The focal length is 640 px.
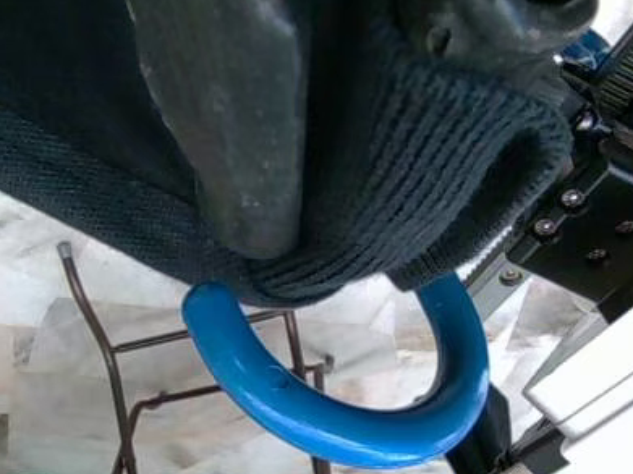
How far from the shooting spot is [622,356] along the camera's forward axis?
144 mm

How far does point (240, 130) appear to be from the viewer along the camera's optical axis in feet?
0.27

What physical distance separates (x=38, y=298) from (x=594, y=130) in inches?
48.83

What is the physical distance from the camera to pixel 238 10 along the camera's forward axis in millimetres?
73

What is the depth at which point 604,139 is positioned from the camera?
7.35 inches

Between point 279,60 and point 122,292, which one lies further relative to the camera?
point 122,292

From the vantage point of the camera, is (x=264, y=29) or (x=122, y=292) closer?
(x=264, y=29)

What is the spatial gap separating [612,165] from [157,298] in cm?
122.7

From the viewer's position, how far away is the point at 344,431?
9.2 centimetres

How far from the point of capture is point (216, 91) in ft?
0.27

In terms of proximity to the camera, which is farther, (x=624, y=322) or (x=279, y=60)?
(x=624, y=322)

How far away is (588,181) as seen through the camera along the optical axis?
7.21 inches

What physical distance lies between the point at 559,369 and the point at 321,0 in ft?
0.36

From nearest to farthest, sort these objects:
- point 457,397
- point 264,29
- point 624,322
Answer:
point 264,29
point 457,397
point 624,322

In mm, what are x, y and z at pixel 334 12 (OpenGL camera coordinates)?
(2, 29, -90)

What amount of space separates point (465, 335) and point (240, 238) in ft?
0.17

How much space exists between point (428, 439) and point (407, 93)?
0.164ft

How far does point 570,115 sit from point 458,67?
124mm

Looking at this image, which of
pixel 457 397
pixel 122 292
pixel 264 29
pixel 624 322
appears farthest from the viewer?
pixel 122 292

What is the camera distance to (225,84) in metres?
0.08

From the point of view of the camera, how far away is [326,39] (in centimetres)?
9.0

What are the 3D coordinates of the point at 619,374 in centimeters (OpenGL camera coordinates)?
(6.6, -3.0, -14.5)

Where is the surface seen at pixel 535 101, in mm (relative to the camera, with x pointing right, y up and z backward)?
(28, 17, -87)
